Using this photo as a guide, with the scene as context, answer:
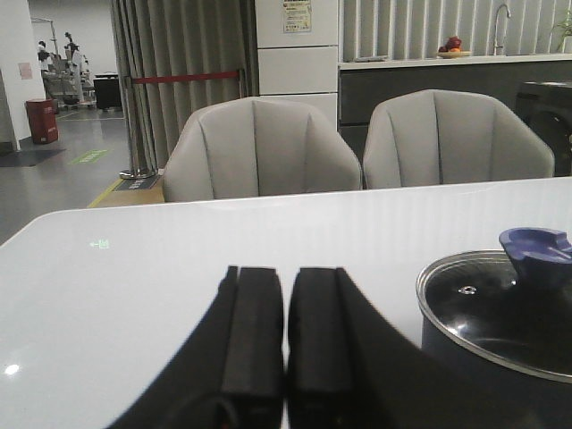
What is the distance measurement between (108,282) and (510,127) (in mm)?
1037

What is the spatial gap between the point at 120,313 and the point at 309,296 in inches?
17.72

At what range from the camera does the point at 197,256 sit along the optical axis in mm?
628

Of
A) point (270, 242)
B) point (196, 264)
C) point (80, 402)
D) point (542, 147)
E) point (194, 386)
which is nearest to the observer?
point (194, 386)

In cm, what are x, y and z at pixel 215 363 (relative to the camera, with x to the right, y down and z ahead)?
(-1.2, 2.9, 7.7)

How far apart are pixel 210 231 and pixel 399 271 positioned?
1.024ft

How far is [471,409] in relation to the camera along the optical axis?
2.56 inches

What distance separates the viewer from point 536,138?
3.672 ft

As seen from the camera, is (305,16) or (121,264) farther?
(305,16)

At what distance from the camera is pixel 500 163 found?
115.9 cm

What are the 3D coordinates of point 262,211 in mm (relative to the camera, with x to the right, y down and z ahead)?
(-45, 31, 803)

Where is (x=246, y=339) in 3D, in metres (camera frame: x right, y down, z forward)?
(-0.008, 0.028, 0.085)

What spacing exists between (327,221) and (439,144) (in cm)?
61.8

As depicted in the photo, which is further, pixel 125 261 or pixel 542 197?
pixel 542 197

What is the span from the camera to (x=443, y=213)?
761 mm

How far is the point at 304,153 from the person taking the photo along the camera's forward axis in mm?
1142

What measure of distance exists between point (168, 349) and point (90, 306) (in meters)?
0.139

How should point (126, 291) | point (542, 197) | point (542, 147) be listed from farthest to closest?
point (542, 147), point (542, 197), point (126, 291)

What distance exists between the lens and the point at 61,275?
587mm

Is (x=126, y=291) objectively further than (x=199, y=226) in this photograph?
No

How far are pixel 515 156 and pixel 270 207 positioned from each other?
0.706 metres

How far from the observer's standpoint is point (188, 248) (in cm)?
65.9

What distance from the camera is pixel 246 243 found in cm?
66.6
